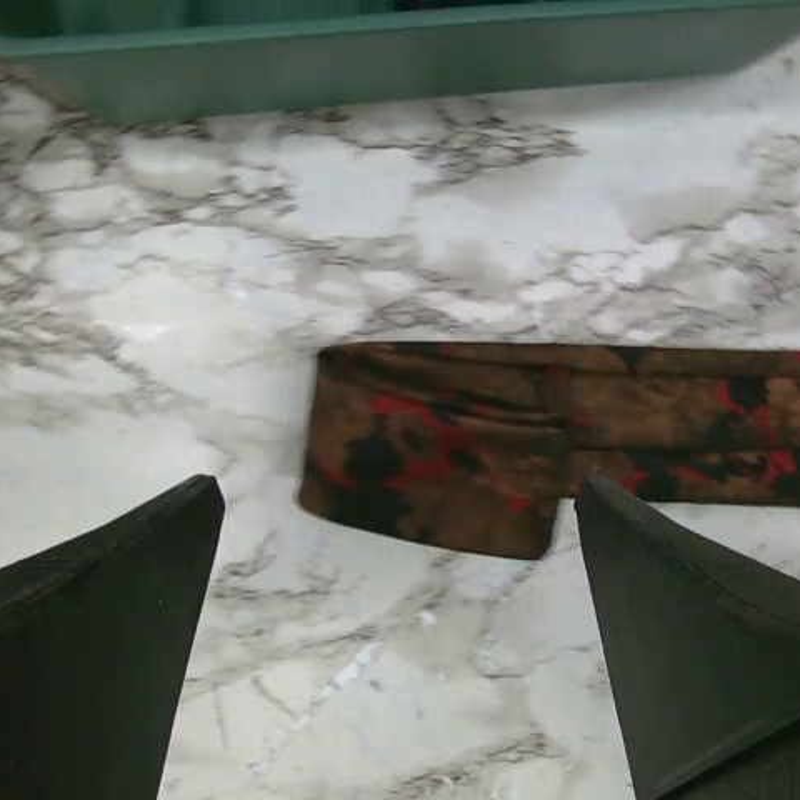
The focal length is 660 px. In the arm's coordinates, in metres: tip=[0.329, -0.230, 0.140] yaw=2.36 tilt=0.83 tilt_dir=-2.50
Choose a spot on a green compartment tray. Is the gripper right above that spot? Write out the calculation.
Green compartment tray: at (132, 62)
Going straight down, the gripper lands at: (372, 450)
Error right in the picture ~ -0.070 m
Error up in the picture ~ 0.114 m
Picture right, in the arm's axes = (cos(yaw), sin(yaw)) = (cos(2.36), sin(2.36)) = (-0.710, 0.704)
Picture up, in the arm's axes = (-sin(yaw), cos(yaw)) = (-0.704, -0.710)
Move = error right * picture right + error up * picture up = -0.070 * (-0.710, 0.704) + 0.114 * (-0.704, -0.710) = (-0.031, -0.130) m
Target = tip + move = (0.329, -0.230) + (-0.031, -0.130) = (0.298, -0.360) m
Distance to move = sqrt((-0.031)**2 + (-0.130)**2) = 0.134 m
Lined up (within 0.02 m)? 0.134 >= 0.02, so no
